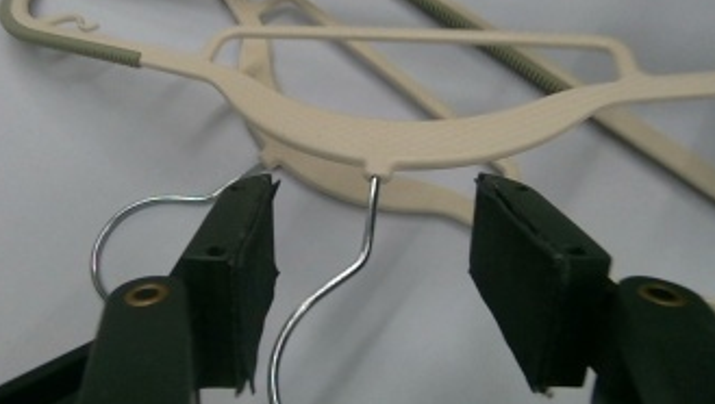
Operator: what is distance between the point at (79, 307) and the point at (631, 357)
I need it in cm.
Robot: 16.3 centimeters.
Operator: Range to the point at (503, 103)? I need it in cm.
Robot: 21.9 centimeters.
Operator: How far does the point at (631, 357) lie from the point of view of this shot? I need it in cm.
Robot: 6.4 centimeters.
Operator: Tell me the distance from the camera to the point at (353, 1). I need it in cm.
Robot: 24.9 centimeters.
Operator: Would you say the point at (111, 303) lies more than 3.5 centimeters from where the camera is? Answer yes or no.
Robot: Yes.
